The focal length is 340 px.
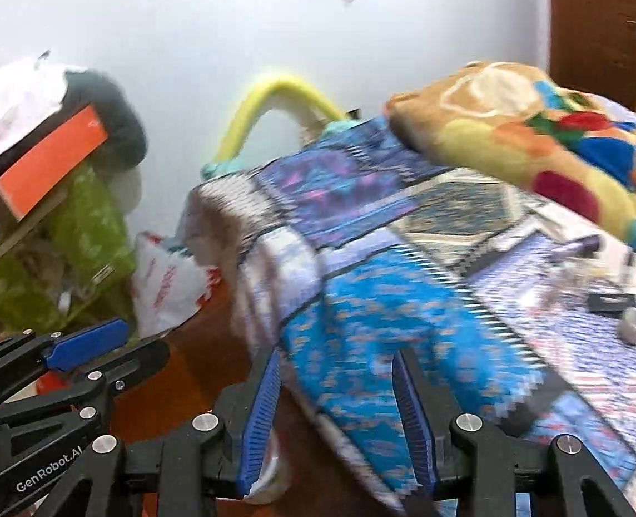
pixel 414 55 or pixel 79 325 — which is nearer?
pixel 79 325

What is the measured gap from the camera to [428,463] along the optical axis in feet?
0.214

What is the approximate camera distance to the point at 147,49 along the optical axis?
85.4 centimetres

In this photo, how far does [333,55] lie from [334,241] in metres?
1.130

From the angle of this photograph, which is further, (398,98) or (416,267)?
(398,98)

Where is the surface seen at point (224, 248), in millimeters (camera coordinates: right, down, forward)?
(-162, -18, 578)

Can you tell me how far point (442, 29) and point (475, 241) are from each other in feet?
5.424

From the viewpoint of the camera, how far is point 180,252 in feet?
3.498

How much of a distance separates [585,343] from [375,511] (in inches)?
21.26

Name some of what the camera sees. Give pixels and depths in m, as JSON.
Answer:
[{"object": "orange box", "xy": [48, 164], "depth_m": 0.481}]

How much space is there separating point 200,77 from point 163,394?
101.5cm

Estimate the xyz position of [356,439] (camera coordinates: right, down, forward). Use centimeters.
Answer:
(4.2, 20.5, 34.8)

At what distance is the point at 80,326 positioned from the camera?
775 mm

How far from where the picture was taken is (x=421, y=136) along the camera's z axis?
2.329 feet

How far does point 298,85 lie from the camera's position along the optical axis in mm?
1179

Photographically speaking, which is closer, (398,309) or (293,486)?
(398,309)

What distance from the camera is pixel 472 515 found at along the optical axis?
0.045 meters

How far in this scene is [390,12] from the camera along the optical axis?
4.114 feet
